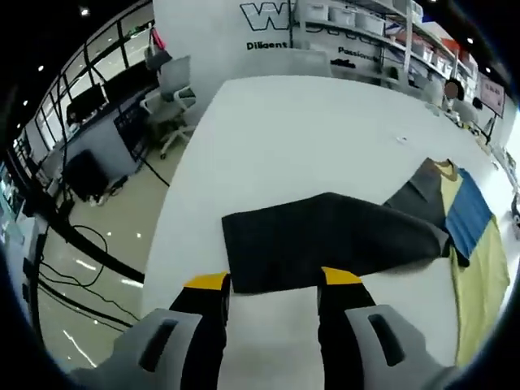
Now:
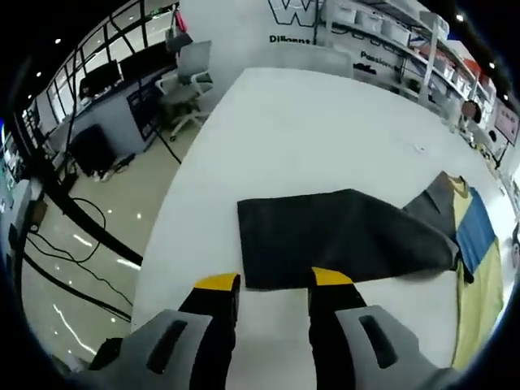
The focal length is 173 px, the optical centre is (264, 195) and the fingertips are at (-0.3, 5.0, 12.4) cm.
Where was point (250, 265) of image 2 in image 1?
[237, 274]
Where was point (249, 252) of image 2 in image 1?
[235, 262]
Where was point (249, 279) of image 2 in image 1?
[237, 284]
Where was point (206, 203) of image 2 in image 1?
[197, 221]
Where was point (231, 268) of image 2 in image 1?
[220, 271]
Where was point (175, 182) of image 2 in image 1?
[166, 202]
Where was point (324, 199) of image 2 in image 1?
[304, 205]
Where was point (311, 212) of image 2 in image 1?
[292, 219]
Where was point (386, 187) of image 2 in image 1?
[368, 183]
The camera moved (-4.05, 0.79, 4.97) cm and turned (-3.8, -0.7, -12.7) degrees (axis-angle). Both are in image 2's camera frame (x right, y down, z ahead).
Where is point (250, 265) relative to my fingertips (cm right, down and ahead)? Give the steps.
Same point in image 1: (237, 274)
Lens distortion: too large to triangulate
Depth by eye ≈ 13.7 cm
Right of the camera ≈ -1.1 cm
Down from the camera ≈ 6.0 cm
Offset = (right, down, depth) - fingertips = (-1.1, 6.0, 13.7) - (-0.3, 5.0, 12.4) = (-0.8, 1.0, 1.3) cm
Between the fingers? maybe
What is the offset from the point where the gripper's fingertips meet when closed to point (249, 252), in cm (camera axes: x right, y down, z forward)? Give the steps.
Same point in image 1: (235, 262)
Lens distortion: too large to triangulate
Depth by eye ≈ 14.5 cm
Right of the camera ≈ -1.3 cm
Down from the camera ≈ 5.0 cm
Offset = (right, down, depth) - fingertips = (-1.3, 5.0, 14.5) - (-0.3, 5.0, 12.4) = (-1.0, 0.0, 2.1) cm
Between the fingers? no
